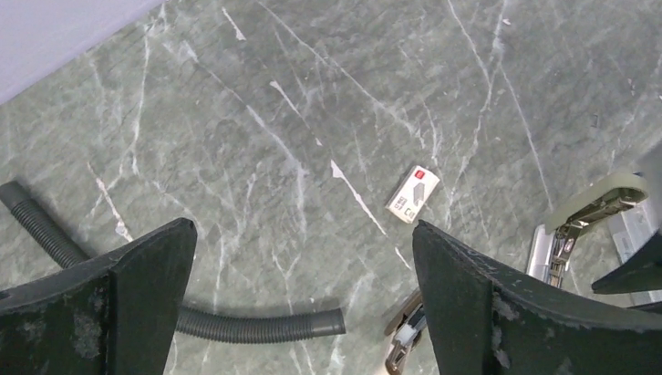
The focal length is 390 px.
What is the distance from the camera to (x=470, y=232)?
0.417m

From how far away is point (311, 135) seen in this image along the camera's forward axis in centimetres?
43.2

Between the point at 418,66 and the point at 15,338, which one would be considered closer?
the point at 15,338

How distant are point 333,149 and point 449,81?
0.499ft

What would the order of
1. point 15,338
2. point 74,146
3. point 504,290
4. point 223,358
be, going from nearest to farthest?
point 15,338, point 504,290, point 223,358, point 74,146

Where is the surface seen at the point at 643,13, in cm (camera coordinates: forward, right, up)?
(45.6, 35.8, 20.0)

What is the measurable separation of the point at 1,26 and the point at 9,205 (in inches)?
7.11

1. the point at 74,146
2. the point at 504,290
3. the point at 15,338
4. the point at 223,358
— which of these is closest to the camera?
the point at 15,338

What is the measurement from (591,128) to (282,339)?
0.397 meters

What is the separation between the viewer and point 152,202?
420 mm

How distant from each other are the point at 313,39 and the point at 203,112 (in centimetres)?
15.0

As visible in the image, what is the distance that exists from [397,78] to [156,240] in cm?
37.7

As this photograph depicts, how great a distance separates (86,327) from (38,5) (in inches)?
17.21

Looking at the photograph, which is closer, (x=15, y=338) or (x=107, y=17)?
(x=15, y=338)

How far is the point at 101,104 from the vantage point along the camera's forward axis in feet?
1.430

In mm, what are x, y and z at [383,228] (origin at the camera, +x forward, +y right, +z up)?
(417, 55, -43)

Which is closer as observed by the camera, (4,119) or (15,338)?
(15,338)

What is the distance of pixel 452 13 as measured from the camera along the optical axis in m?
0.455

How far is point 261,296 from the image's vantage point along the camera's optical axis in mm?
406

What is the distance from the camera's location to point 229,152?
1.406ft

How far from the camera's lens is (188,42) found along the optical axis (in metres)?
0.448

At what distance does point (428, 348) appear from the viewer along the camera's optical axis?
400 millimetres

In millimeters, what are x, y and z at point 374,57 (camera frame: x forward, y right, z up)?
(446, 49, 147)
